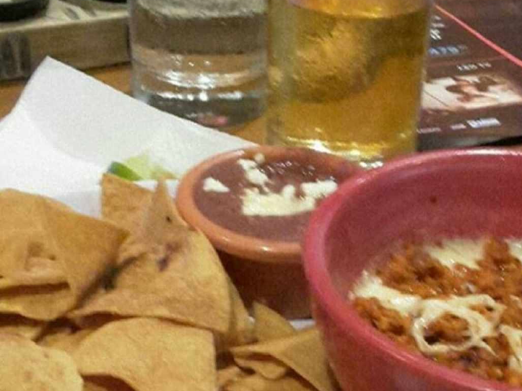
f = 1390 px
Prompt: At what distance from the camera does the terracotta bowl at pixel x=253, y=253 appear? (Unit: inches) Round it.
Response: 22

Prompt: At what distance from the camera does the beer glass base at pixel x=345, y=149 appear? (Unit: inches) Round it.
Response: 27

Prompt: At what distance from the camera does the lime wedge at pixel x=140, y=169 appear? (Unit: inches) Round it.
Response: 26

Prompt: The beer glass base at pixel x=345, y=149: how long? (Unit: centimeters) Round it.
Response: 7

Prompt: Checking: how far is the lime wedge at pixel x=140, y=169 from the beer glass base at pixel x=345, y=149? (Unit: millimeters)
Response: 100

